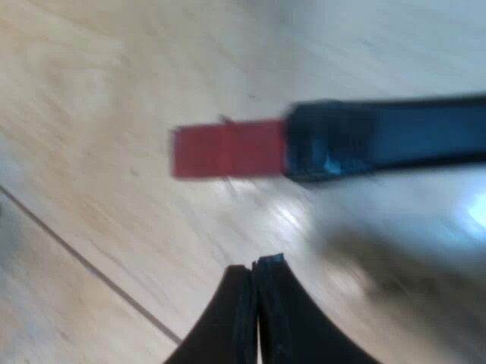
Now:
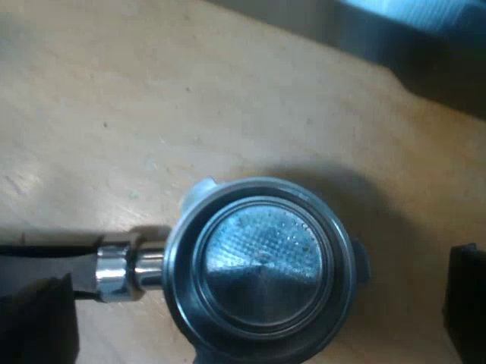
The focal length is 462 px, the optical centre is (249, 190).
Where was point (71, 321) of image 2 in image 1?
on the gripper
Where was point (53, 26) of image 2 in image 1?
out of view
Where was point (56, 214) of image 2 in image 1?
[442, 71]
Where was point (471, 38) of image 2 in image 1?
out of view
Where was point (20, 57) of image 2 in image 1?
out of view
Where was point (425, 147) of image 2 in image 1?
out of view
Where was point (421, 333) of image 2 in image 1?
out of view
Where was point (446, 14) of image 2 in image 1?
out of view
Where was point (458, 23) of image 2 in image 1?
out of view
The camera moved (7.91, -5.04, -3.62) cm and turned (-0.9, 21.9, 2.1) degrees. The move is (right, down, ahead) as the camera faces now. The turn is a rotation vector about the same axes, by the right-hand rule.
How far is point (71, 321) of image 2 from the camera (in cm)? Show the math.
Same point in image 1: it moves with the camera, so can't triangulate
Depth ≈ 9.7 cm
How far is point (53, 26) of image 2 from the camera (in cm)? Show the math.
Same point in image 1: out of view, so can't triangulate
Depth ≈ 19.2 cm
